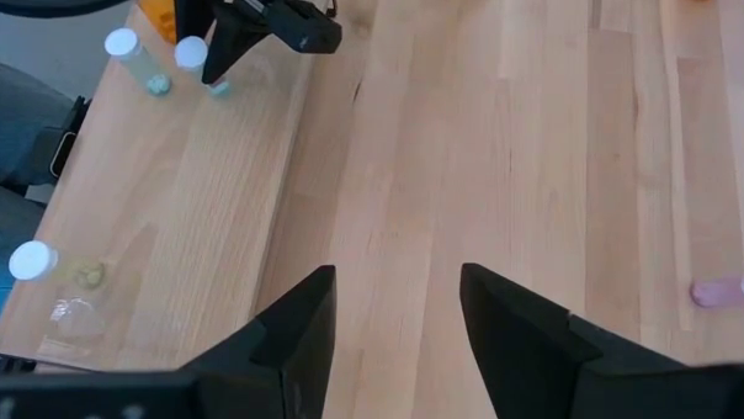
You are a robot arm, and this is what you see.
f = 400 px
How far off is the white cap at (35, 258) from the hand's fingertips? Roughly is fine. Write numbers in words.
twenty-eight centimetres
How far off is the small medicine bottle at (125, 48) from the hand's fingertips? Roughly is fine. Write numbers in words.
thirty-three centimetres
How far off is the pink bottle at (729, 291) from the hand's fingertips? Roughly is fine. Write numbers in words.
thirty-five centimetres
